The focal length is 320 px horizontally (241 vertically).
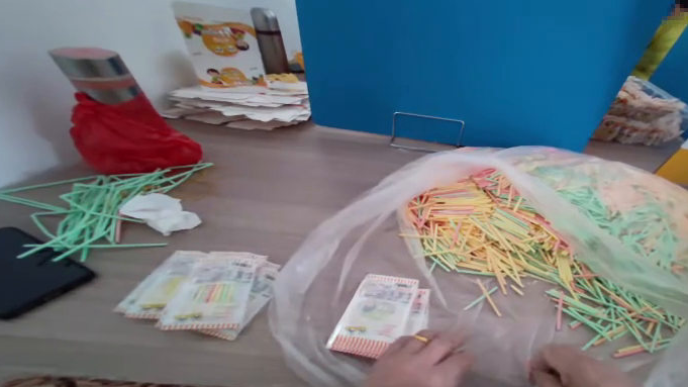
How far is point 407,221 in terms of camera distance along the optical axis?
0.468 metres

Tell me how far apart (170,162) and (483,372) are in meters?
0.590

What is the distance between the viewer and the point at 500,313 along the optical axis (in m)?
0.326

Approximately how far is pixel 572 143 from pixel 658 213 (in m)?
0.277

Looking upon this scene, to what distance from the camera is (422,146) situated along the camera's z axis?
0.694 metres

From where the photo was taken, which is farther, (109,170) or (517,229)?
(109,170)

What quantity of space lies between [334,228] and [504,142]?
1.510 ft

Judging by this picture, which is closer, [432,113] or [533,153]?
[533,153]

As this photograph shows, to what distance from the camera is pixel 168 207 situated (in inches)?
20.94

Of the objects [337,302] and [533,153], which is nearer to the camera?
[337,302]

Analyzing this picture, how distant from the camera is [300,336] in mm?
336

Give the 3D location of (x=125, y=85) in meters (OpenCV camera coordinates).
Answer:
(-0.271, -0.186, 0.553)

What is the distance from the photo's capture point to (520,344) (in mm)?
290

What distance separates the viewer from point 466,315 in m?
0.330

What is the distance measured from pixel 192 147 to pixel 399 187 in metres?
0.361

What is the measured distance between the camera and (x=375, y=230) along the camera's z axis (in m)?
0.456

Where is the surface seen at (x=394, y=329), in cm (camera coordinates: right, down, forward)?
(5.0, 18.9, 31.8)

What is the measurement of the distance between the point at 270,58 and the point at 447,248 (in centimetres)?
91.5

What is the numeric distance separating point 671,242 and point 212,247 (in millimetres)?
648

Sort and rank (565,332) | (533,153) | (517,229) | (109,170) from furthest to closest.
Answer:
(109,170) > (533,153) > (517,229) > (565,332)

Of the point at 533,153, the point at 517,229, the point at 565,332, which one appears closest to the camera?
the point at 565,332

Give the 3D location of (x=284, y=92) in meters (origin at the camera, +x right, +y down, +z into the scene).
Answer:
(-0.121, -0.313, 0.860)

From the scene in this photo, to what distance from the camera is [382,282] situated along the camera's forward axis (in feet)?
1.216
